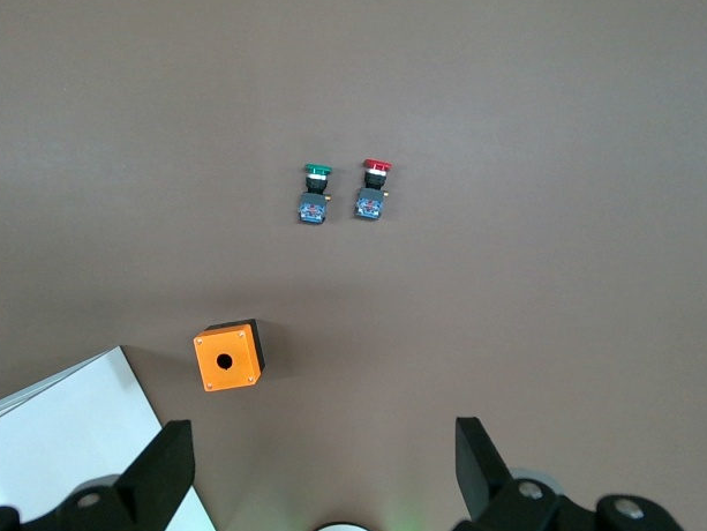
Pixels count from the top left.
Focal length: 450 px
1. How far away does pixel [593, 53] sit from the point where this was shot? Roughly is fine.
Around 0.59 m.
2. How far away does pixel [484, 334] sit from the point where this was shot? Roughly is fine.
Around 0.66 m.
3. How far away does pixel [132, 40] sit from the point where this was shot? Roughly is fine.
Around 0.61 m.
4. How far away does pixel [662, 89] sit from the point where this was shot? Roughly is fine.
Around 0.60 m.
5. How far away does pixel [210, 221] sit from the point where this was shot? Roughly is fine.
Around 0.64 m.
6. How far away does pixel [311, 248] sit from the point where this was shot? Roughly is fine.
Around 0.64 m.
